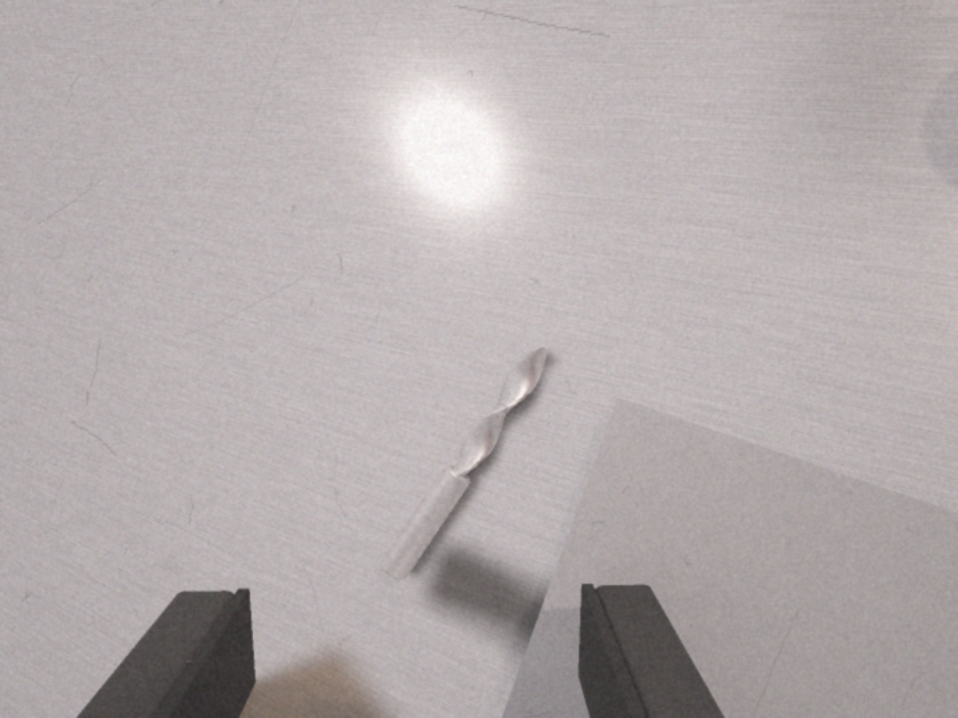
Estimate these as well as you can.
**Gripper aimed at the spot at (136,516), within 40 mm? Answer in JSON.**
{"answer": false}

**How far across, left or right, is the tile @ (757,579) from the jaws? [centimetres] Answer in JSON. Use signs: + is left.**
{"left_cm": -6.9}

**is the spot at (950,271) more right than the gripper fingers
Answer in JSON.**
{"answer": true}

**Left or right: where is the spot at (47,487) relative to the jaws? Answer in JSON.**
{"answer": "left"}

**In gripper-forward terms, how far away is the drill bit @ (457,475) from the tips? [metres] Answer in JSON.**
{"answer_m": 0.038}

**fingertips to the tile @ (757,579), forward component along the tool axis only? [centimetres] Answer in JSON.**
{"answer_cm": 0.6}

